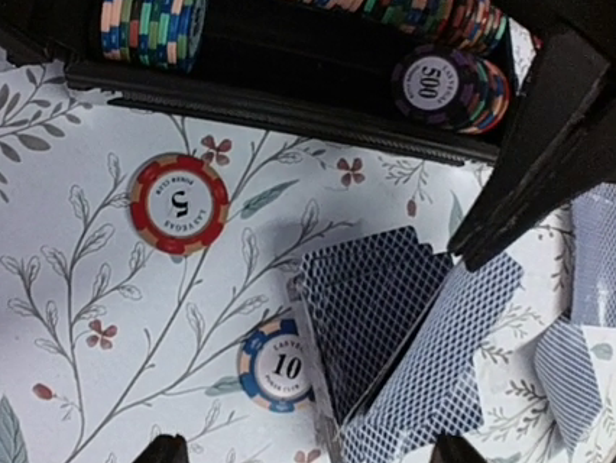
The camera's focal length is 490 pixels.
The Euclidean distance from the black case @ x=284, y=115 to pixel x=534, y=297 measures 0.18 meters.
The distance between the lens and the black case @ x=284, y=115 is 0.18 meters.
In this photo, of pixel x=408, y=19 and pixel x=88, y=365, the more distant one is pixel x=408, y=19.
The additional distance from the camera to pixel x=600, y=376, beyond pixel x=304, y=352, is 0.09 meters.
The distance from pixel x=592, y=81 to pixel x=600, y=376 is 0.25 meters.
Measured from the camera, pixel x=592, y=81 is 0.12 meters away.
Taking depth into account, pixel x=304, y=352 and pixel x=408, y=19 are 0.15 meters apart.
